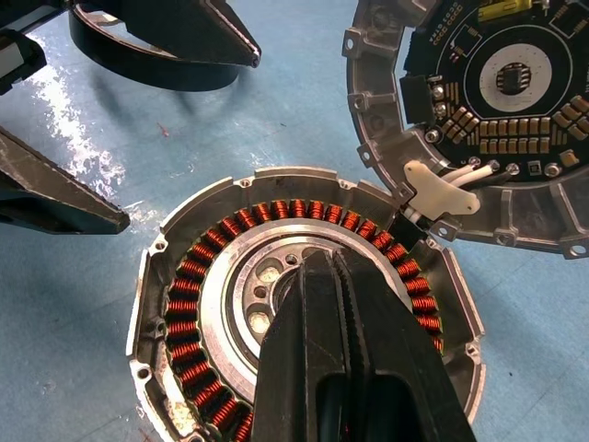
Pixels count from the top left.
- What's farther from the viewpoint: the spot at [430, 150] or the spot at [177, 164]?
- The spot at [177, 164].
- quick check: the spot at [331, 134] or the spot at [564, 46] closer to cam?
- The spot at [564, 46].
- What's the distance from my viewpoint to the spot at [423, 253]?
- 4.9 inches.
